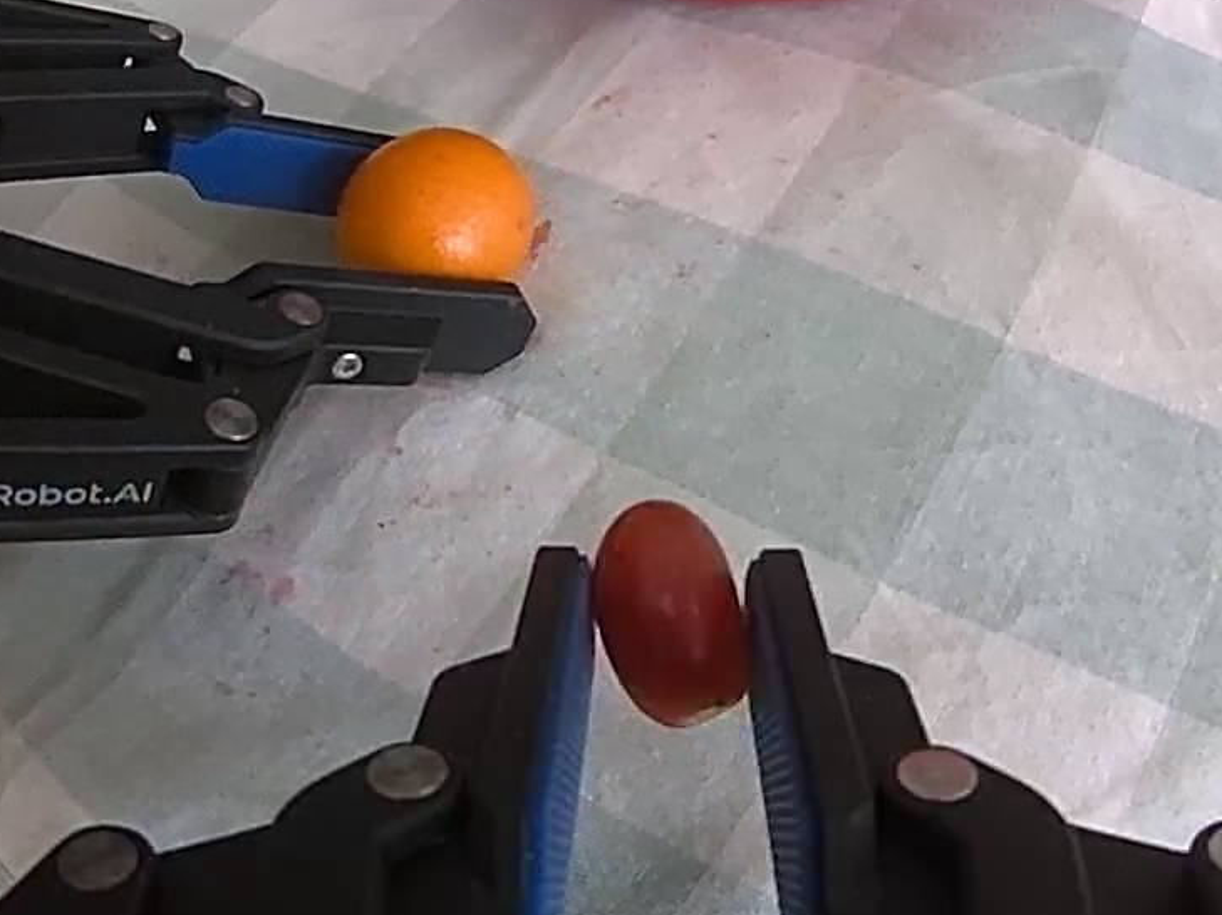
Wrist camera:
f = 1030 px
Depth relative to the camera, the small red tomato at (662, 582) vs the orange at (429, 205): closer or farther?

Closer.

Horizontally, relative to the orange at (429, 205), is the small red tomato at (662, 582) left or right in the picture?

Right.

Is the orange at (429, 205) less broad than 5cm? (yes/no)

Yes.

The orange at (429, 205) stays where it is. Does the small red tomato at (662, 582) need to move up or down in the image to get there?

Up.

